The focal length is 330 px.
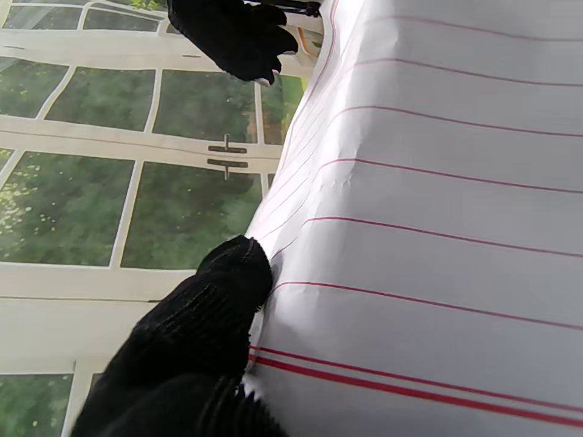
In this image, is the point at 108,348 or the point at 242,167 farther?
the point at 242,167

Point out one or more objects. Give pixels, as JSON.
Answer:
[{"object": "sheet", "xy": [486, 212]}]

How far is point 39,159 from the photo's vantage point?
506 mm

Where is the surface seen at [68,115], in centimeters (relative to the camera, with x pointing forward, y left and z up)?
(57.8, 38.7, 17.9)

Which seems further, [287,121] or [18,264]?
[287,121]

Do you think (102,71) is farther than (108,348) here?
Yes

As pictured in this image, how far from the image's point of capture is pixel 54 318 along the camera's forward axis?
0.37 m

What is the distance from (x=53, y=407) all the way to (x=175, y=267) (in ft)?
0.64

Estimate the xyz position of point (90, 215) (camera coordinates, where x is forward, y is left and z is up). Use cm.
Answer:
(47.0, 28.6, 0.4)

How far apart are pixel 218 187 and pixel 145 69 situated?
13.60 inches

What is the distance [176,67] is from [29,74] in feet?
0.87

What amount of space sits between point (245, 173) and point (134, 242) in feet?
0.71

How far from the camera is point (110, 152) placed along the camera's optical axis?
1.793ft

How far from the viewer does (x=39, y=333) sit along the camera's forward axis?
14.00 inches

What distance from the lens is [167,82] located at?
0.68m

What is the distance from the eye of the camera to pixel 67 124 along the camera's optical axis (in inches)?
22.20

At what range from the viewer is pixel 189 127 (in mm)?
619

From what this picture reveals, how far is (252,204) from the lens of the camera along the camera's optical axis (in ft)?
1.79
